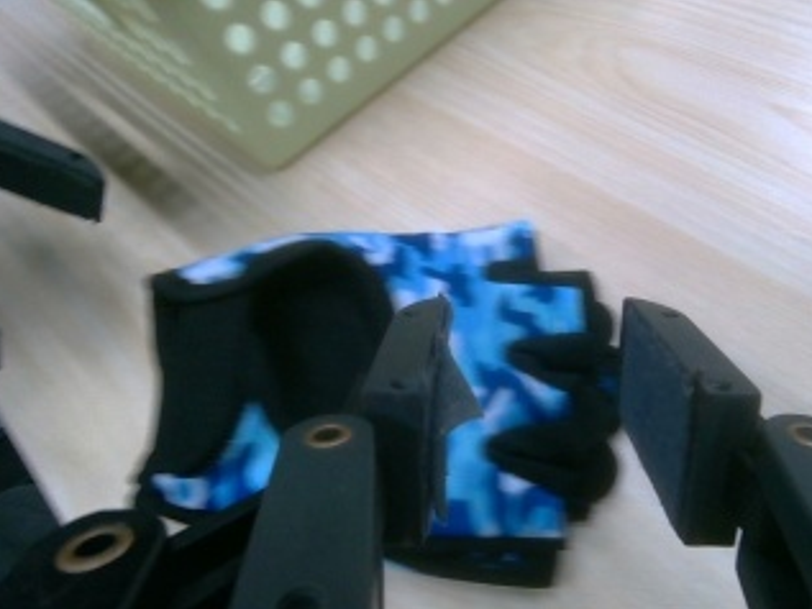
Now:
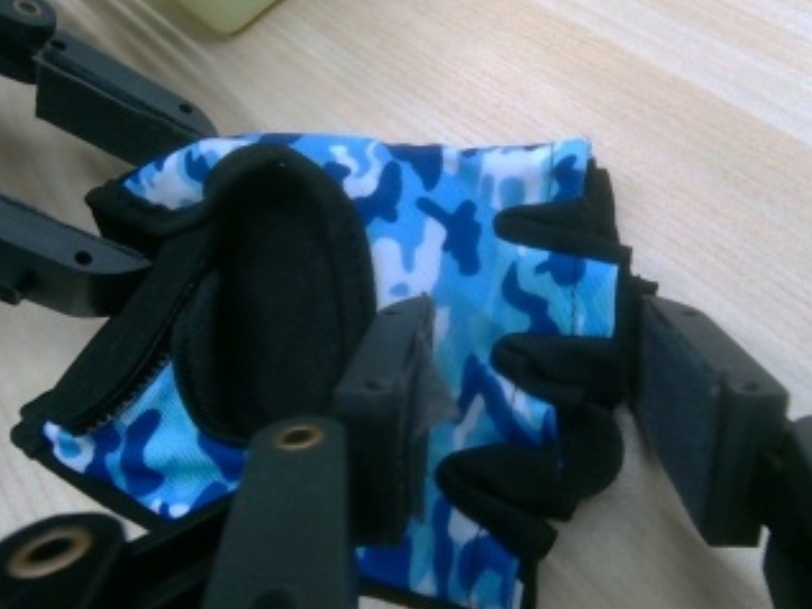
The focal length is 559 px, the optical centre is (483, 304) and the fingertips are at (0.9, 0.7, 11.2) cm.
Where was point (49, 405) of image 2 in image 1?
[152, 459]
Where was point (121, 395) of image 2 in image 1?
[222, 435]
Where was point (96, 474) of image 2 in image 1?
[208, 507]
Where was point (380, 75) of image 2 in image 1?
[400, 201]
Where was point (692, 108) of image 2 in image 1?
[637, 225]
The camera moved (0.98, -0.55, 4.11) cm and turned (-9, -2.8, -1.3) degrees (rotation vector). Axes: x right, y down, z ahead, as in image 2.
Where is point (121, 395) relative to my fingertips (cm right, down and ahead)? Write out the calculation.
Same point in image 1: (222, 435)
Lens distortion: small
With the camera's turn undone = (222, 435) rotated by (9, 2.8, 1.3) degrees = (258, 338)
Parallax in x = 258 - 121 = 137 px
Pixels from centre = 258 - 483 = -225 px
Depth = (focal length * move right - pixels from centre * move ahead) / parallax = (559 * 0.98 - (-225) * 4.11) / 137 = (547.82 - (-924.75)) / 137 = 1472.57 / 137 = 10.7 cm
Right of the camera = (x - centre x) * depth / focal length = (121 - 483) * 10.7 / 559 = -6.9 cm
Down from the camera = (y - centre y) * depth / focal length = (395 - 304) * 10.7 / 559 = 1.7 cm
Offset = (right, down, depth) - fingertips = (-6.9, 1.7, 10.7) - (0.9, 0.7, 11.2) = (-7.8, 1.0, -0.5) cm
Between the fingers? no
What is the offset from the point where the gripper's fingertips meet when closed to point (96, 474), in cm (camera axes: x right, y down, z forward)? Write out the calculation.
Same point in image 1: (208, 507)
Lens distortion: small
With the camera's turn undone = (208, 507) rotated by (9, 2.8, 1.3) degrees = (248, 403)
Parallax in x = 248 - 96 = 152 px
Pixels from centre = 248 - 483 = -235 px
Depth = (focal length * move right - pixels from centre * move ahead) / parallax = (559 * 0.98 - (-235) * 4.11) / 152 = (547.82 - (-965.85)) / 152 = 1513.67 / 152 = 10.0 cm
Right of the camera = (x - centre x) * depth / focal length = (96 - 483) * 10.0 / 559 = -6.9 cm
Down from the camera = (y - centre y) * depth / focal length = (474 - 304) * 10.0 / 559 = 3.0 cm
Offset = (right, down, depth) - fingertips = (-6.9, 3.0, 10.0) - (0.9, 0.7, 11.2) = (-7.8, 2.3, -1.2) cm
Between the fingers? no
